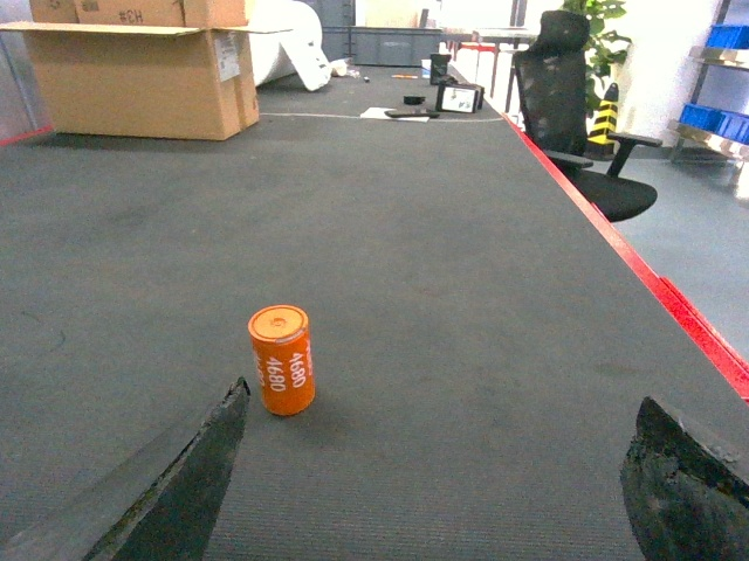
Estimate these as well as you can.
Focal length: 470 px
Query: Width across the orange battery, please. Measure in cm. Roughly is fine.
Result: 4cm or so.
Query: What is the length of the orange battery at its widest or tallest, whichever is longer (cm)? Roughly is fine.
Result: Maybe 9cm.
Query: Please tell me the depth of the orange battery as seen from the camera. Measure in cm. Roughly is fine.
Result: I'd estimate 35cm.
